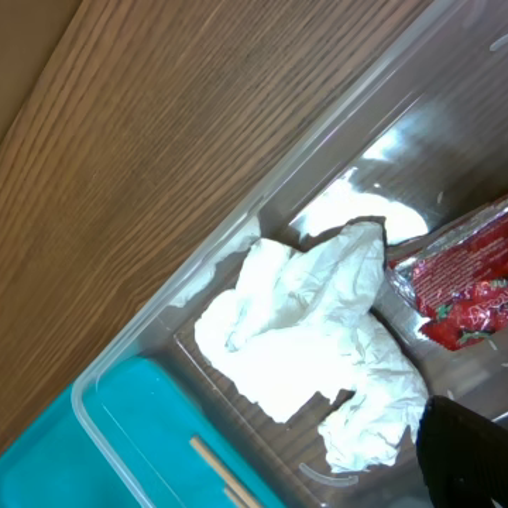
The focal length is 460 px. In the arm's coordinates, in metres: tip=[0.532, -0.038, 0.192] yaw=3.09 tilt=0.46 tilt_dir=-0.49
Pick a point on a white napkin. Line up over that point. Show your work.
White napkin: at (291, 337)
Spot straight below the gripper: (330, 245)
Offset right in the image ≈ -0.016 m
Offset up in the image ≈ -0.053 m
Image right, in the arm's axes = (cos(yaw), sin(yaw)) = (cos(3.09), sin(3.09)) = (-0.999, 0.052)
Image up, in the arm's axes = (-sin(yaw), cos(yaw)) = (-0.052, -0.999)
Move = offset right * image right + offset up * image up = -0.016 * (-0.999, 0.052) + (-0.053) * (-0.052, -0.999) = (0.019, 0.052) m
Goal = tip + move = (0.532, -0.038) + (0.019, 0.052) = (0.551, 0.014) m
Distance to move = sqrt(0.019^2 + 0.052^2) = 0.055 m
Lined up to begin with (within 0.02 m)? 0.055 >= 0.02, so no
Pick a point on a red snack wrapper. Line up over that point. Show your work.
Red snack wrapper: at (498, 260)
Spot straight below the gripper: (330, 245)
Offset right in the image ≈ 0.078 m
Offset up in the image ≈ 0.003 m
Image right, in the arm's axes = (cos(yaw), sin(yaw)) = (cos(3.09), sin(3.09)) = (-0.999, 0.052)
Image up, in the arm's axes = (-sin(yaw), cos(yaw)) = (-0.052, -0.999)
Move = offset right * image right + offset up * image up = 0.078 * (-0.999, 0.052) + 0.003 * (-0.052, -0.999) = (-0.078, 0.001) m
Goal = tip + move = (0.532, -0.038) + (-0.078, 0.001) = (0.454, -0.037) m
Distance to move = sqrt((-0.078)^2 + 0.001^2) = 0.078 m
Lined up to begin with (within 0.02 m)? 0.078 >= 0.02, so no
